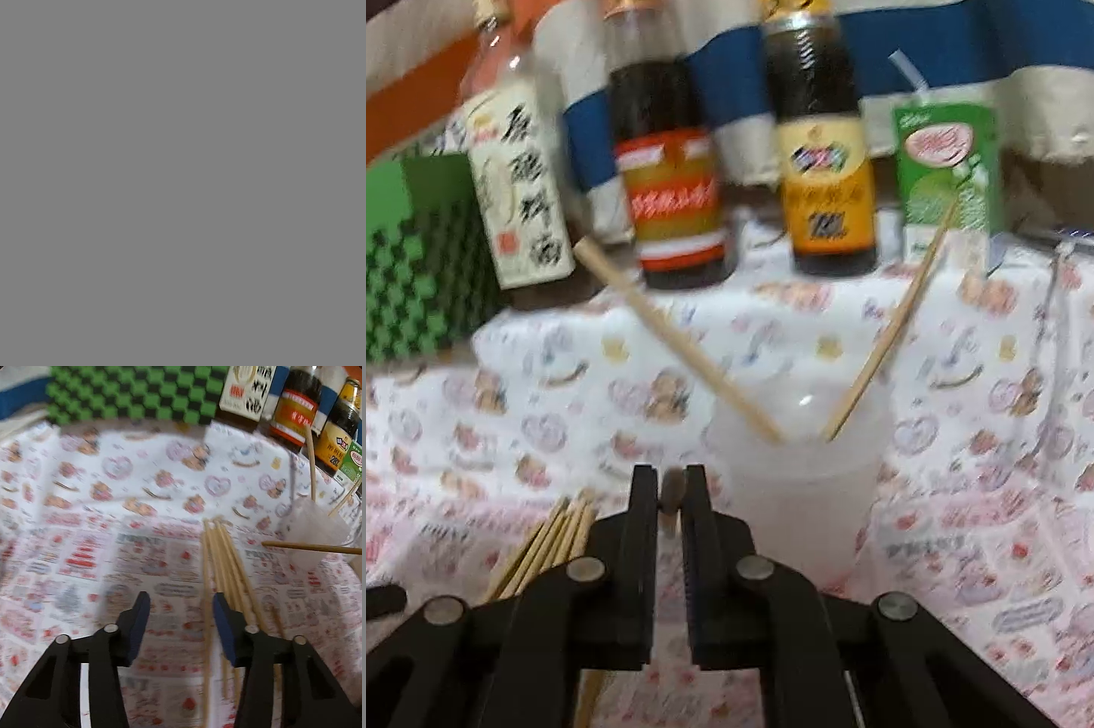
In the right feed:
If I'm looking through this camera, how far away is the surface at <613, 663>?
6.3cm
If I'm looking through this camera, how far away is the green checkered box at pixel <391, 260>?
23.3cm
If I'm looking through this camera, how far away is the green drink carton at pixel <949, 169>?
24.9cm
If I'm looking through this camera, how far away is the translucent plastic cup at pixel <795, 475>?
20.0cm
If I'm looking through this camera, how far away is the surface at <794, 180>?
26.5cm
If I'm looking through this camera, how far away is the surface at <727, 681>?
18.7cm
